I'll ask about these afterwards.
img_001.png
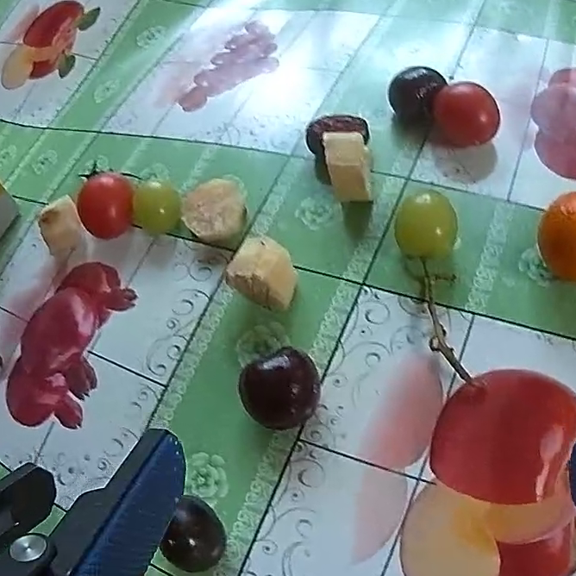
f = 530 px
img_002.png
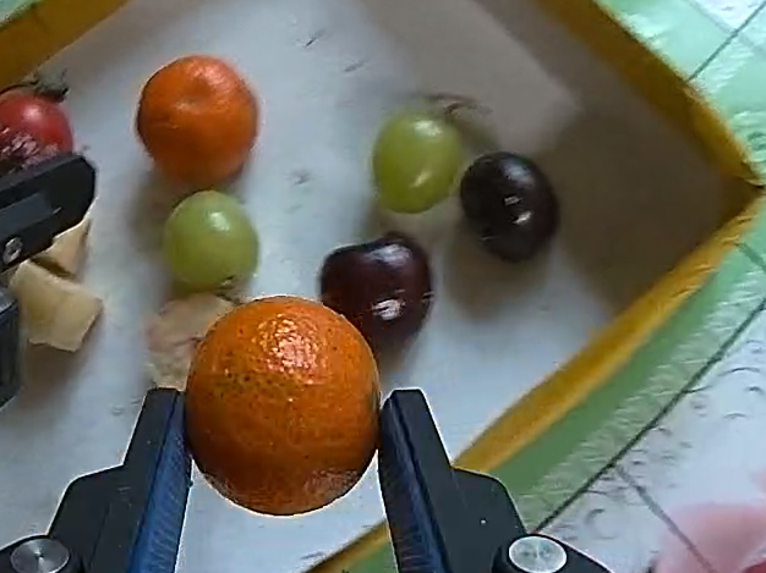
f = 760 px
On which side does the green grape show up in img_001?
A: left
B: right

B

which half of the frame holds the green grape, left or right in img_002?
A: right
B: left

B

